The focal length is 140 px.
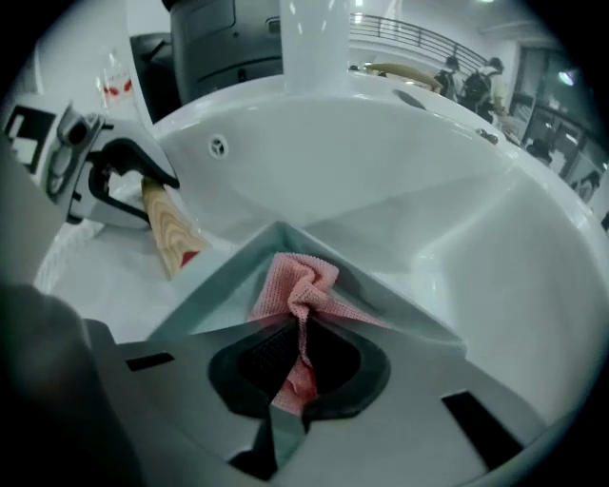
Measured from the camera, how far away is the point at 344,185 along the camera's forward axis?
117 millimetres

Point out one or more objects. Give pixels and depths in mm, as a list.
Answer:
- pan (220, 284): 102 mm
- crumpled pink scrubber cloth (299, 284): 107 mm

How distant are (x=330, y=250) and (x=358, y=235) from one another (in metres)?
0.050

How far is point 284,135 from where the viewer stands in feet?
0.332

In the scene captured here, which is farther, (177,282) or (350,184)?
(350,184)

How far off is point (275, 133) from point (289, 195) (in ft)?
0.191

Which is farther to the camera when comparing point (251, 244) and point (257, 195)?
point (257, 195)

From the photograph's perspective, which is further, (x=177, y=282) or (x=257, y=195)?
(x=257, y=195)

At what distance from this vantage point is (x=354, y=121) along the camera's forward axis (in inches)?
3.19

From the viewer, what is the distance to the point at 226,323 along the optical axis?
10.3cm

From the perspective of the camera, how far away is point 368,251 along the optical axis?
15.0 cm

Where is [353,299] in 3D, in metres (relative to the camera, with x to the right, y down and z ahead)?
(0.045, 0.052, 0.119)

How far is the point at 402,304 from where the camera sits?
90 mm

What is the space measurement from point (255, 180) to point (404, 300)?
0.170 m

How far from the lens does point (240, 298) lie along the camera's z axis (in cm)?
11.5

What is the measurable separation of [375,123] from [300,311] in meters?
0.147

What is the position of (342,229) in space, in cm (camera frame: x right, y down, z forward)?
(4.1, -1.2, 14.8)

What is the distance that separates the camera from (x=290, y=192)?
137 mm
